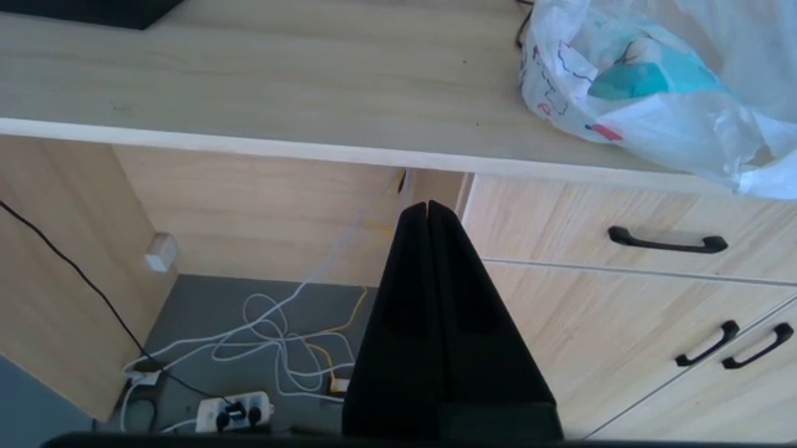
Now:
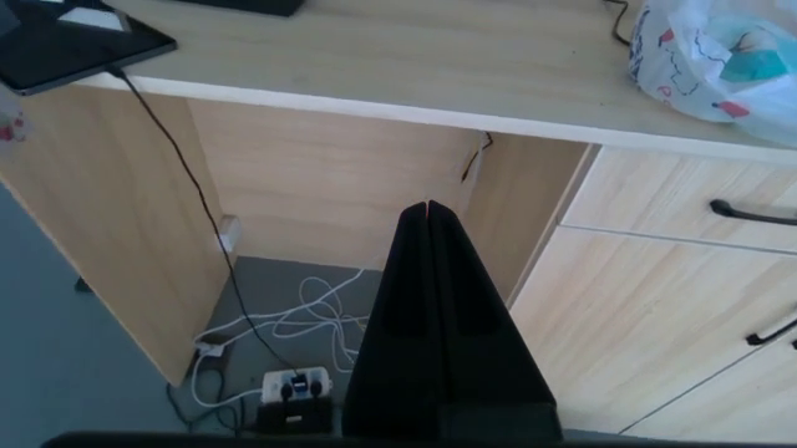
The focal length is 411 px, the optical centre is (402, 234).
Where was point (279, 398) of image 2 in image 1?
[214, 428]
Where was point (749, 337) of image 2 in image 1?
[677, 358]
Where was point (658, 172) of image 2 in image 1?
[544, 199]
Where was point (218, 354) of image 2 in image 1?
[152, 382]
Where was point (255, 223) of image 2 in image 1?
[191, 241]
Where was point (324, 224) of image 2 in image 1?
[263, 240]
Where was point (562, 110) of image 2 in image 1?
[422, 135]
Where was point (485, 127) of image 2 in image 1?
[327, 160]
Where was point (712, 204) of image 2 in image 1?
[610, 232]
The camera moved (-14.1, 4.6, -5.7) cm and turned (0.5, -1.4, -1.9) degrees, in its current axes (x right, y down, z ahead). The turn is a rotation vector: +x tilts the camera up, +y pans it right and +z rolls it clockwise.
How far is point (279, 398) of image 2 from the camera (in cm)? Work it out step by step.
Match in image 1: (214, 428)
Lens distortion: small
Corrected for the turn = (214, 428) rotated by (-0.5, 1.4, 1.9) degrees = (219, 424)
Shift in x = 219 - 279 = -60 px
Pixels from centre = 219 - 402 = -183 px
Depth = (focal length * move right - pixels from centre * move ahead) / shift = (411 * (-14.1) - (-183) * (-5.7)) / (-60) = (-5795.1 - 1043.1) / (-60) = -6838.2 / (-60) = 114.0 cm
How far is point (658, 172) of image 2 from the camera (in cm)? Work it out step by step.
Match in image 1: (544, 199)
Lens distortion: small
Corrected for the turn = (544, 199) rotated by (-0.5, 1.4, 1.9) degrees = (556, 207)
Shift in x = 556 - 658 = -102 px
Pixels from centre = 556 - 402 = 154 px
Depth = (focal length * move right - pixels from centre * move ahead) / shift = (411 * (-14.1) - 154 * (-5.7)) / (-102) = (-5795.1 - (-877.8)) / (-102) = -4917.3 / (-102) = 48.2 cm
